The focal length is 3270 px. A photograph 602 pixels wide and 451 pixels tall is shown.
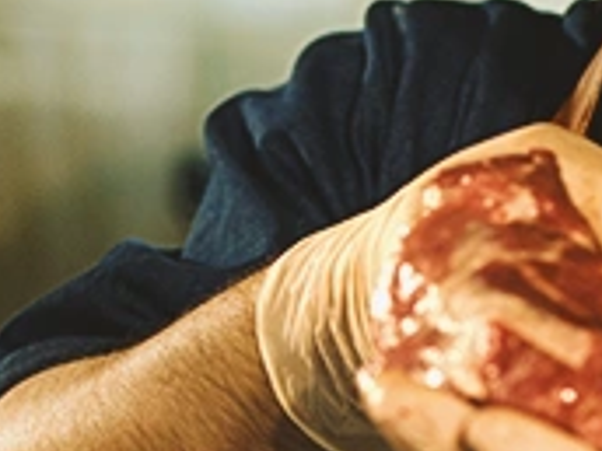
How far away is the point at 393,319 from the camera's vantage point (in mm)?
884

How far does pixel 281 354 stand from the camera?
103cm

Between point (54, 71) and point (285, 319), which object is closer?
point (285, 319)

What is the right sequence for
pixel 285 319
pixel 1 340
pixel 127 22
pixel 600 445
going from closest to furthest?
pixel 600 445
pixel 285 319
pixel 1 340
pixel 127 22

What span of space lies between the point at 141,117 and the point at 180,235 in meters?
0.07

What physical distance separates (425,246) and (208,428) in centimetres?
24

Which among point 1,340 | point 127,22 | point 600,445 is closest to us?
point 600,445

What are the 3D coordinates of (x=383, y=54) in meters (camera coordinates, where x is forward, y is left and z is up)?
(1.34, -0.03, 0.07)

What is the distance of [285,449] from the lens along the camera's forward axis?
3.61 ft

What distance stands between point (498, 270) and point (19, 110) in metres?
1.10

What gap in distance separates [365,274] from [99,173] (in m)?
1.01

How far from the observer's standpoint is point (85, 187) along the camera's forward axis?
1938mm

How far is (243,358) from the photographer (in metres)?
1.09

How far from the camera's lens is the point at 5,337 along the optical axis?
1297mm

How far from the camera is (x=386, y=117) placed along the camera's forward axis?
1.31 m

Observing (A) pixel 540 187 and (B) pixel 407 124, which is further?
(B) pixel 407 124

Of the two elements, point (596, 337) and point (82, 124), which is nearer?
point (596, 337)

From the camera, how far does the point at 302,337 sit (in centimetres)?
100

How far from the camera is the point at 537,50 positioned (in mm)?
1334

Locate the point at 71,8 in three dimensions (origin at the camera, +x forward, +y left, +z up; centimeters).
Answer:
(193, 13, 13)

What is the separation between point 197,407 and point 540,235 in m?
0.25

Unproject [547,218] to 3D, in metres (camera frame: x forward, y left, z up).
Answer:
(0.91, -0.07, 0.00)

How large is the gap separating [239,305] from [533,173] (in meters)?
0.19
